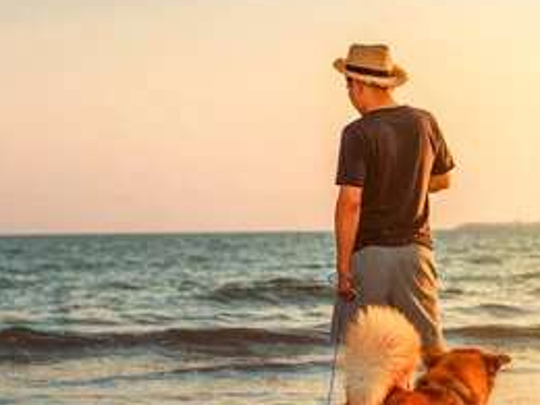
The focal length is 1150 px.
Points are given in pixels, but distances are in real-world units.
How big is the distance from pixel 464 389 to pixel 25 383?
25.4 feet

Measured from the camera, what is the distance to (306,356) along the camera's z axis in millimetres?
15148

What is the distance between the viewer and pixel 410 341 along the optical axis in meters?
4.74

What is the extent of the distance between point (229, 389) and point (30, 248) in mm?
54044

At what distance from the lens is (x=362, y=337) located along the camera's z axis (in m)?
4.69

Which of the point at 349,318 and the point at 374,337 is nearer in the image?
the point at 374,337

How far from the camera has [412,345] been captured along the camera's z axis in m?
4.75

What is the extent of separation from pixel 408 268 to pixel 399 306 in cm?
19

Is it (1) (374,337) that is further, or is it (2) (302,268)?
(2) (302,268)

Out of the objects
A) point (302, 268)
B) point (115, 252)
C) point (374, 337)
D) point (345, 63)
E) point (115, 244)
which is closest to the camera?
point (374, 337)

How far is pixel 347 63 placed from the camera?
18.5 feet

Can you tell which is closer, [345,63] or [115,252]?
[345,63]

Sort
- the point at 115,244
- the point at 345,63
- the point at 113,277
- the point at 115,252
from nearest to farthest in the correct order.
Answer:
the point at 345,63 < the point at 113,277 < the point at 115,252 < the point at 115,244

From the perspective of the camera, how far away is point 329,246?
246 ft

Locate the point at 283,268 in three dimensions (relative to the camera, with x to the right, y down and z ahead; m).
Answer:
(0.50, 2.41, 41.76)

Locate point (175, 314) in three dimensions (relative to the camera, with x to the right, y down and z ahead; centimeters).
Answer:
(-181, 217, 2247)

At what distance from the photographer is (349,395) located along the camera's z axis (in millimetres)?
4746

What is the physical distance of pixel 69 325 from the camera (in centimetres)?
1987

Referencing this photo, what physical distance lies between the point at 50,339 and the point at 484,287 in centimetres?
1467

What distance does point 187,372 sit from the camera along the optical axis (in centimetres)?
1331

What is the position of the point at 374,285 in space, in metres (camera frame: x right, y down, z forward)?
(0.52, 0.41, 5.68)

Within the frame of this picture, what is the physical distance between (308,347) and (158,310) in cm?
766

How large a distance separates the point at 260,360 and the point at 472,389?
9444 millimetres
